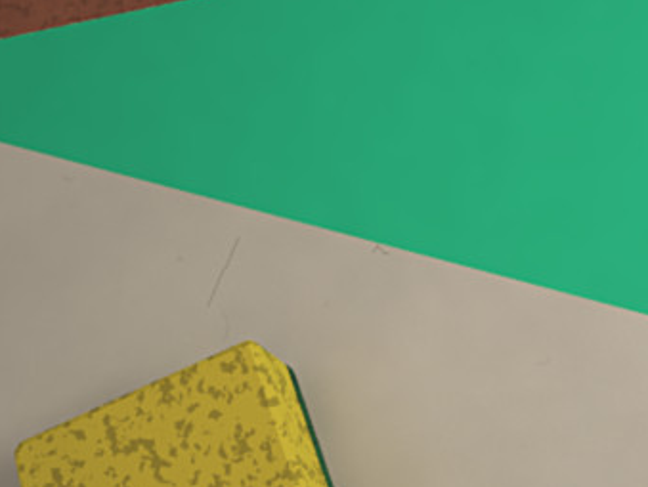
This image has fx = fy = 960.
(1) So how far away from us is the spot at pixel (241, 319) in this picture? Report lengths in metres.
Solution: 0.290
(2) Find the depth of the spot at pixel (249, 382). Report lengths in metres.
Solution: 0.248
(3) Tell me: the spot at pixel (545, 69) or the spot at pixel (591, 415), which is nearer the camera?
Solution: spot at pixel (591, 415)
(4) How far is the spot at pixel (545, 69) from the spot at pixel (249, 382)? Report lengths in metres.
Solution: 0.130
